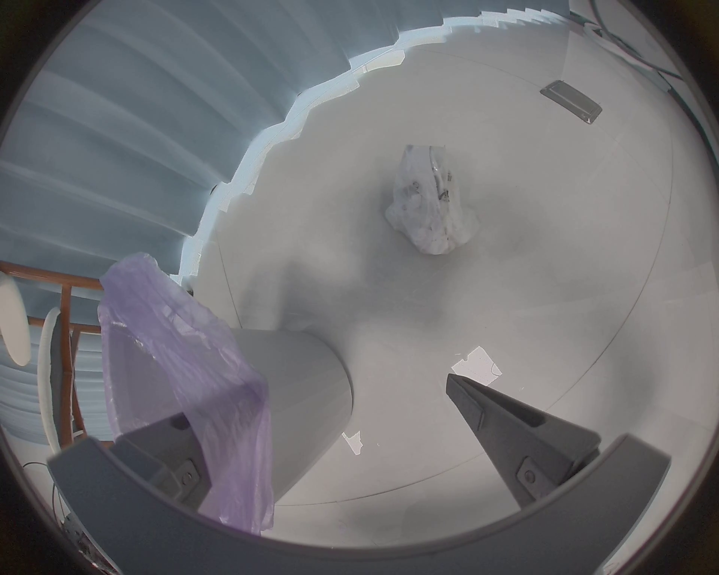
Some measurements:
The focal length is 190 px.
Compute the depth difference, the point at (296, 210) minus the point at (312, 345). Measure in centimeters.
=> 9.8 cm.
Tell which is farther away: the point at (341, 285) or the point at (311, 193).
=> The point at (311, 193).
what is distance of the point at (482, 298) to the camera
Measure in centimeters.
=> 19.9 cm.
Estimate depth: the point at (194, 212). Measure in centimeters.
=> 44.6 cm.
